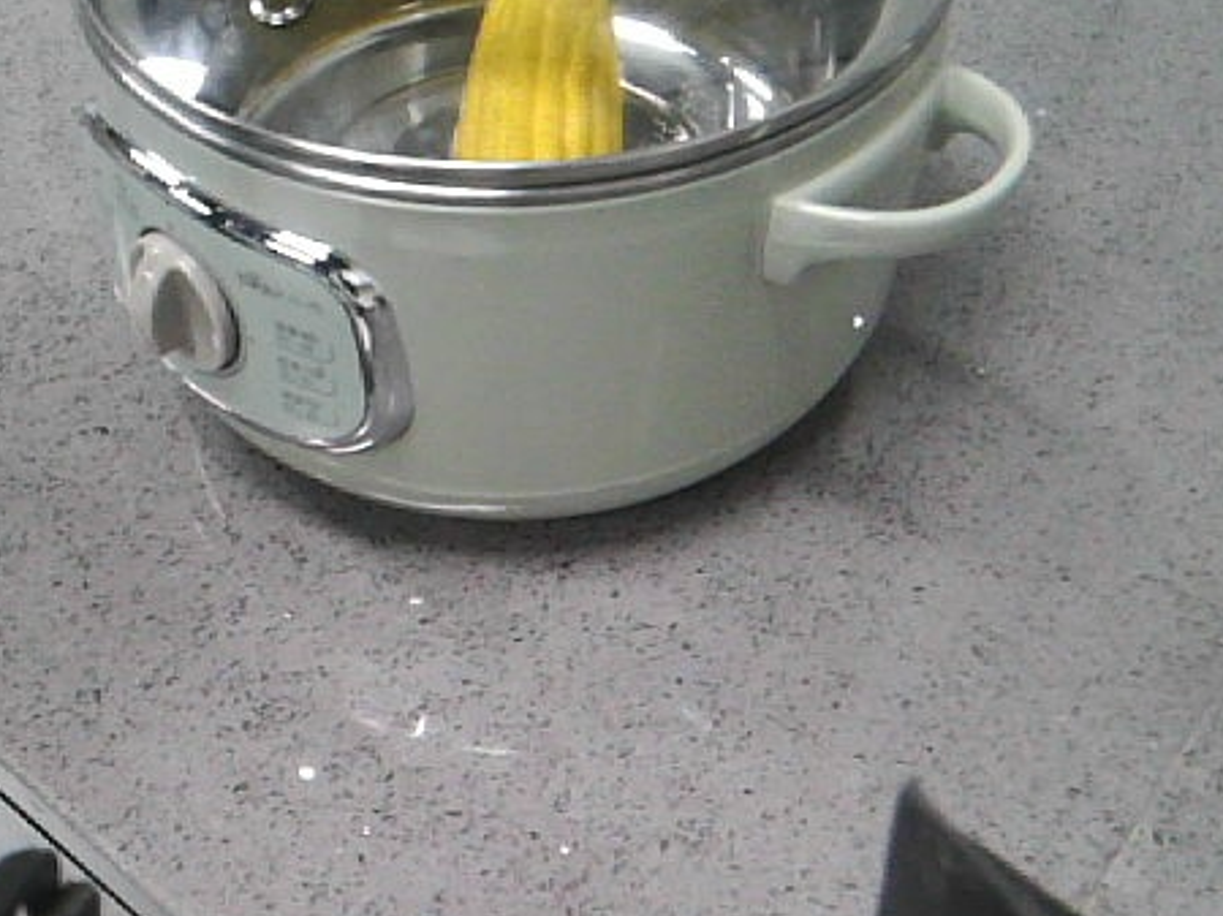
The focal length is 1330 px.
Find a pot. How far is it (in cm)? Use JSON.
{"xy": [626, 305], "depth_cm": 32.2}
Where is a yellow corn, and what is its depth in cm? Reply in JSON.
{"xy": [542, 61], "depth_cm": 39.7}
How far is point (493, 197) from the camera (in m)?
0.296
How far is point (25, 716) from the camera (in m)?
0.380
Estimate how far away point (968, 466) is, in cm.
42.0
